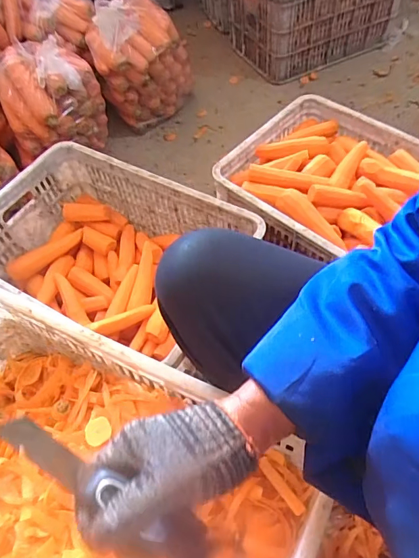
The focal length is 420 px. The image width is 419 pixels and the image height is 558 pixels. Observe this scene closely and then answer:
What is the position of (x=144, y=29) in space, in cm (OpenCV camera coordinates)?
(-18.4, -70.7, 123.7)

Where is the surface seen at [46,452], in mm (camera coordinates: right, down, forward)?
(-115, 123, 294)

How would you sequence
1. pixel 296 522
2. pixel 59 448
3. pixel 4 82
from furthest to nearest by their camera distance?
1. pixel 4 82
2. pixel 296 522
3. pixel 59 448

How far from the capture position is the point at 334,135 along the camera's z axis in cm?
95.6

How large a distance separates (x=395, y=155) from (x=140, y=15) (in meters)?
0.84

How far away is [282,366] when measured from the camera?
12.70 inches

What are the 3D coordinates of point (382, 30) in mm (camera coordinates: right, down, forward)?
(632, -907, 1568)

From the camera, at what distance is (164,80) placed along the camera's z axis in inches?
51.95

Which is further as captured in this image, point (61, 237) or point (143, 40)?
point (143, 40)

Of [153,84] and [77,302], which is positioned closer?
[77,302]

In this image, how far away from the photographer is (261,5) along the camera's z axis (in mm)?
1495

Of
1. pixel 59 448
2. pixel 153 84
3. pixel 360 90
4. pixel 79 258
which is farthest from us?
pixel 360 90

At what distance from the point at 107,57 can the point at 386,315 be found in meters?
1.22

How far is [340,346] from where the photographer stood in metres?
0.32

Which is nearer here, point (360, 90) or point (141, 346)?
point (141, 346)

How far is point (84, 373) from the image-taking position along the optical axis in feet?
2.33

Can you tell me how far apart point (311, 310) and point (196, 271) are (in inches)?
5.91

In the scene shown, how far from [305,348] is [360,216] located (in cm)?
49.6

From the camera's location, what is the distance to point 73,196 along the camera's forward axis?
1038 mm

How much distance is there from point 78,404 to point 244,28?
160.1 cm

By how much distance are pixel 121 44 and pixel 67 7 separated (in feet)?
0.94

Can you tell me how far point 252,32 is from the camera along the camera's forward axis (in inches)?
63.75

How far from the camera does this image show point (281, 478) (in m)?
0.55
